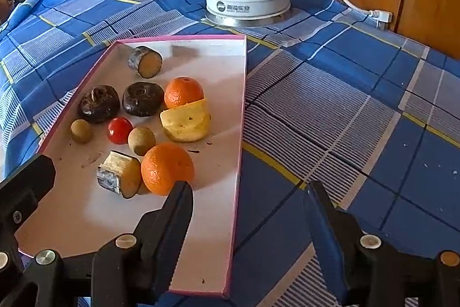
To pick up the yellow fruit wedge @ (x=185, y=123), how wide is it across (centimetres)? 4.3 cm
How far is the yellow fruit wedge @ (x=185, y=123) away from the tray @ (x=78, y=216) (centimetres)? 12.5 cm
